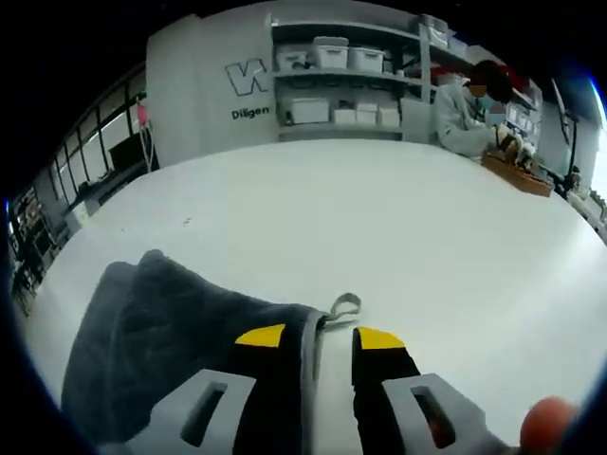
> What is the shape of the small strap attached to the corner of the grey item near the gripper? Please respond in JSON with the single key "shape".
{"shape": "loop"}
> How far from the camera would you say the white table located at (x=398, y=227) is? Use cm. Roughly is fine.
Close to 24 cm.
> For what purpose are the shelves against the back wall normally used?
Storing and organising items
> which is nearer, the surface at (x=321, y=211) or the seated person located at (x=465, y=114)
The surface at (x=321, y=211) is closest.
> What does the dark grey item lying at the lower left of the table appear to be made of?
It appears to be made of soft fabric.
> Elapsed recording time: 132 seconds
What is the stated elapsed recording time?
132 seconds
> What's the spatial distance between the seated person located at (x=465, y=114) and the white table located at (x=398, y=227)? Use cm. Roughly is fine.
Around 96 cm, point to point.
